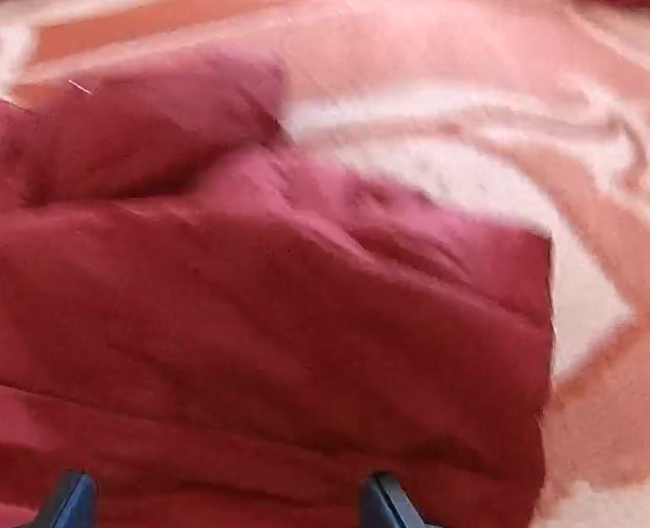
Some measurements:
Q: Depth estimate for the point at x=309, y=156, please. I need it in centimeters.
A: I'd estimate 28.7 centimetres.
Q: I need to know which is nearer the camera, the point at x=198, y=104 or the point at x=539, y=376.
A: The point at x=539, y=376.
Q: Not the pixel distance, the real one: how far is the point at x=47, y=343 from the point at x=309, y=156? I need it in centimeters.
A: Somewhere around 19.1 centimetres.
Q: Is the point at x=331, y=304 farther from the camera than the point at x=203, y=32, or is it the other way around?
A: Probably the point at x=203, y=32.
Q: Is the point at x=47, y=343 less than 6 centimetres out from the lens?
A: no
Q: The point at x=259, y=436 is how far from the camera? I need it in centimeters.
A: About 12.6 centimetres.
